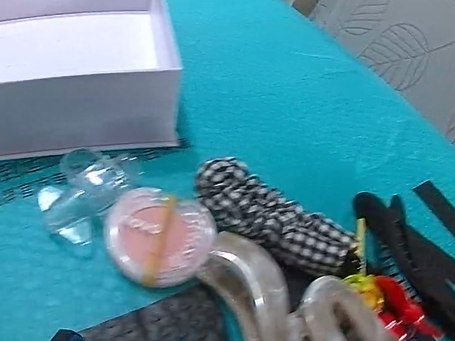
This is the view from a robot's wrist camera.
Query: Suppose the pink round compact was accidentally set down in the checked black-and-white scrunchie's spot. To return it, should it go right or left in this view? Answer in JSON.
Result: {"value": "left"}
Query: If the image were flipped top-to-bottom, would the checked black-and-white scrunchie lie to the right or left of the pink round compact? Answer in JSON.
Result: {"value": "right"}
